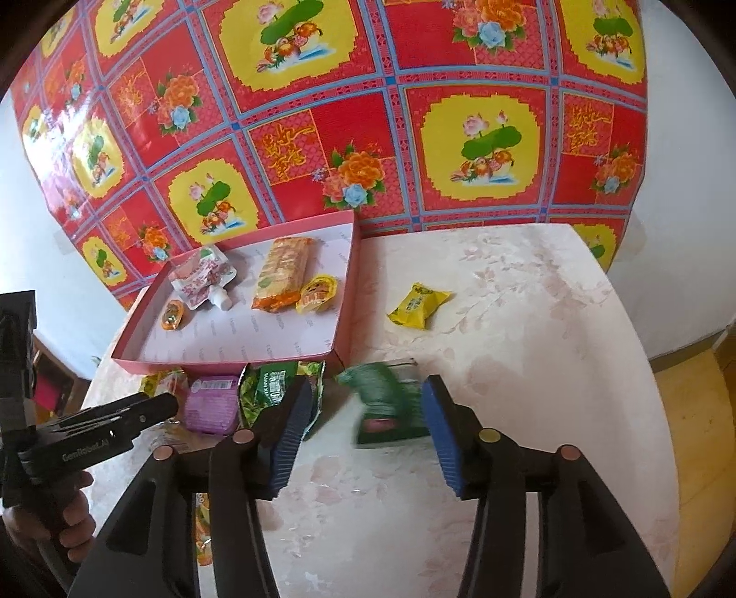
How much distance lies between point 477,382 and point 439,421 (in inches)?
3.42

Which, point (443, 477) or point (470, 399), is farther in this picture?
point (470, 399)

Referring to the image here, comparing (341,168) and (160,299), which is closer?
(341,168)

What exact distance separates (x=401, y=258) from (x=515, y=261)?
0.104 meters

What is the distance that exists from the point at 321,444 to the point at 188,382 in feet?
0.420

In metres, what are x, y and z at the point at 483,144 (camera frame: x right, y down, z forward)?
(0.102, -0.146, 0.206)

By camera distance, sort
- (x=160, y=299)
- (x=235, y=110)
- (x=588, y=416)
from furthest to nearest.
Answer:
1. (x=160, y=299)
2. (x=235, y=110)
3. (x=588, y=416)

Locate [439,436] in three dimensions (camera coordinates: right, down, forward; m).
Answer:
(0.023, 0.042, 0.085)

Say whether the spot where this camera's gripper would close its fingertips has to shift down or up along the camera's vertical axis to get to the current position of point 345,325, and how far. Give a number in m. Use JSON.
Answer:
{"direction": "up", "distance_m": 0.025}

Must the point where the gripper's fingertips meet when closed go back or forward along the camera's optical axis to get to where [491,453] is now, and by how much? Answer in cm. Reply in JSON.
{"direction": "back", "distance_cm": 6.4}

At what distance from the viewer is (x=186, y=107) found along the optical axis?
178 millimetres

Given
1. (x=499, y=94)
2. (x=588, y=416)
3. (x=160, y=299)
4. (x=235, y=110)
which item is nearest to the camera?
(x=588, y=416)

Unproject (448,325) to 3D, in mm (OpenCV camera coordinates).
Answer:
(57, 12, 196)

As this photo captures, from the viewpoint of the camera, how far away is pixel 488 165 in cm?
22.1

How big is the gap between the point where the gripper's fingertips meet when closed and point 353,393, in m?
0.053

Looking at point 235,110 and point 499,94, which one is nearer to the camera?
point 499,94

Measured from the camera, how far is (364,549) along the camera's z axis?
0.109 meters

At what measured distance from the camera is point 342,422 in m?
0.165

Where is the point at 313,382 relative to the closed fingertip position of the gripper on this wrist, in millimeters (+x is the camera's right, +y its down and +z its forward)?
(-32, 5, 23)

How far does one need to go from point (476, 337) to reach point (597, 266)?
5.30 inches

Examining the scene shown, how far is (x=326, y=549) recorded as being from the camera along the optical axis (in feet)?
0.364

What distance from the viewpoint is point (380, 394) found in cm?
13.0

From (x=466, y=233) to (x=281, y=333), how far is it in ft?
0.638

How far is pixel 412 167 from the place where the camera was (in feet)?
0.771

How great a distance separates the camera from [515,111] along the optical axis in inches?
6.88

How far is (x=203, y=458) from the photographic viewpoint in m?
0.066

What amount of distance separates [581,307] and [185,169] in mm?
398
